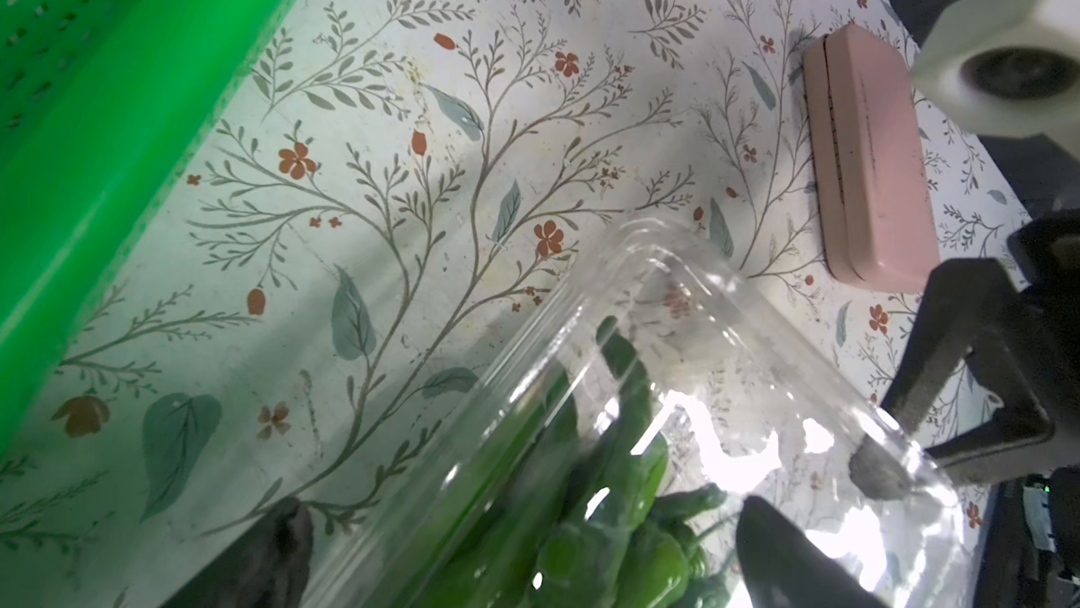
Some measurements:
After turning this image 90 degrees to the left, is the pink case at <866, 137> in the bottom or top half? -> top
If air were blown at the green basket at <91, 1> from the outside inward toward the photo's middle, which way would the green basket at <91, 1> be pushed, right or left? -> right
